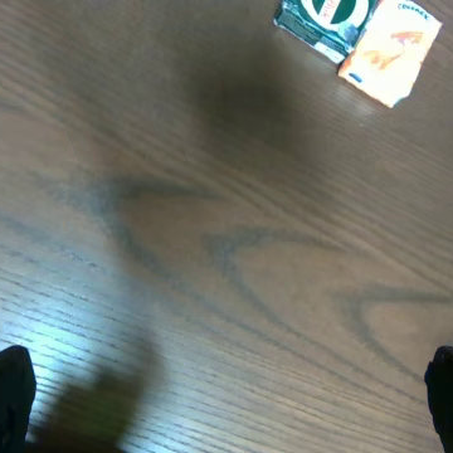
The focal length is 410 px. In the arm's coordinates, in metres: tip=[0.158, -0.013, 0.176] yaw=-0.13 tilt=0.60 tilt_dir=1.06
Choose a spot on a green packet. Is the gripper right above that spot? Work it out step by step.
Green packet: at (326, 23)
Where the gripper would land: (156, 302)
Error right in the image ≈ 0.113 m
Error up in the image ≈ 0.198 m
Image right, in the arm's axes = (cos(yaw), sin(yaw)) = (cos(-0.13), sin(-0.13)) = (0.992, -0.130)
Image up, in the arm's axes = (-sin(yaw), cos(yaw)) = (0.130, 0.992)
Move = error right × image right + error up × image up = 0.113 × (0.992, -0.130) + 0.198 × (0.130, 0.992) = (0.138, 0.182) m
New position = tip + move = (0.158, -0.013) + (0.138, 0.182) = (0.296, 0.169) m
Distance to move = √(0.138² + 0.182²) = 0.228 m
Lined up (within 0.02 m)? 0.228 ≥ 0.02, so no
